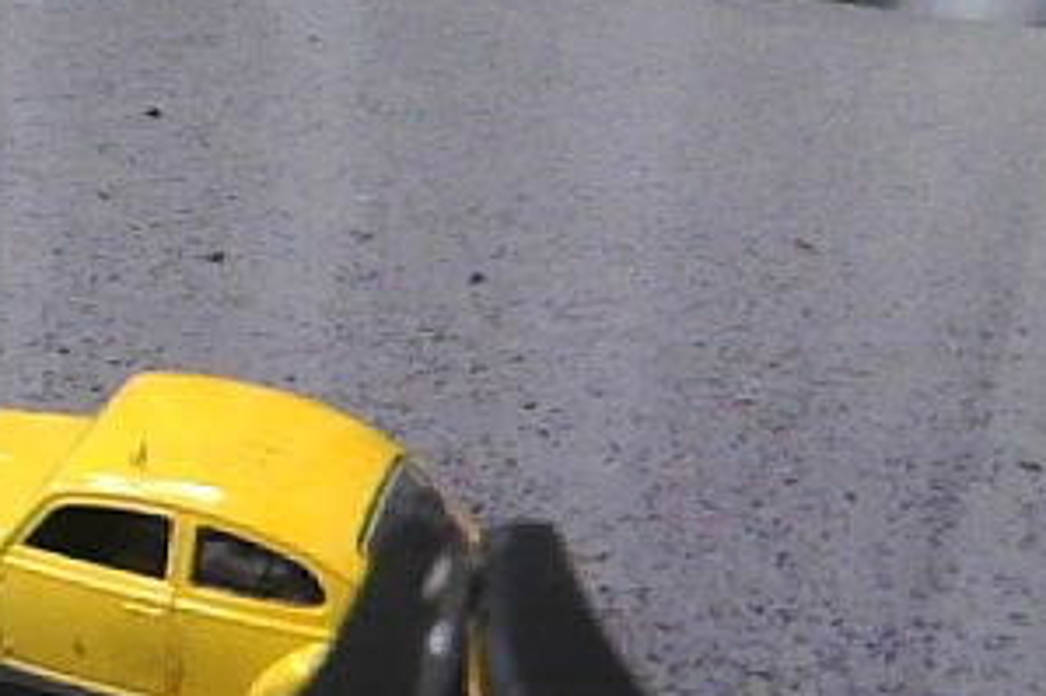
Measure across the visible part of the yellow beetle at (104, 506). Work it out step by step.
True span ≈ 4.3 cm
Opposite edges: (75, 690), (125, 382)
Apparent span = √((125 − 75)² + (690 − 382)²) = 312 px
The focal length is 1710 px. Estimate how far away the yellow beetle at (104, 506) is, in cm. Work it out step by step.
Depth = focal length × true span ÷ apparent span = 1710 × 4.3 ÷ 312 = 23.6 cm
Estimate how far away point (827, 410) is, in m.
0.354
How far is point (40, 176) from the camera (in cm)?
42.3
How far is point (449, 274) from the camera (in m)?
0.395
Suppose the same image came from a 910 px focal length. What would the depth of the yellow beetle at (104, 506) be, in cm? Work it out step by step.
Depth = focal length × true span ÷ apparent span = 910 × 4.3 ÷ 312 = 12.5 cm
